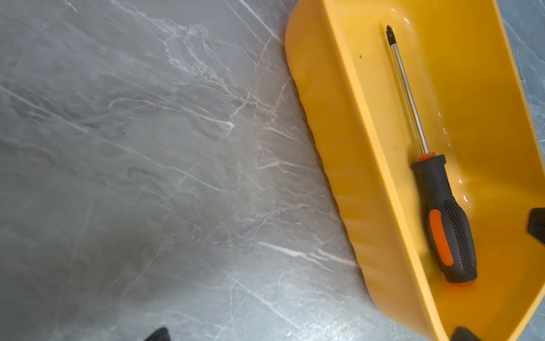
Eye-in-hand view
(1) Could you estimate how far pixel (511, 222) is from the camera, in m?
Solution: I'd say 0.221 m.
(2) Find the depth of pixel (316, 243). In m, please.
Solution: Estimated at 0.181 m.
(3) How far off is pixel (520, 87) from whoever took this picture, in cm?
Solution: The camera is 20.1 cm from pixel (520, 87).
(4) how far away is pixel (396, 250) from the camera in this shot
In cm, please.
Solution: Depth: 14.2 cm.
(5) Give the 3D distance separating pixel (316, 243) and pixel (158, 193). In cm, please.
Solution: Just about 9.5 cm.
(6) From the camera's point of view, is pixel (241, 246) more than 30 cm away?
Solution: Nope
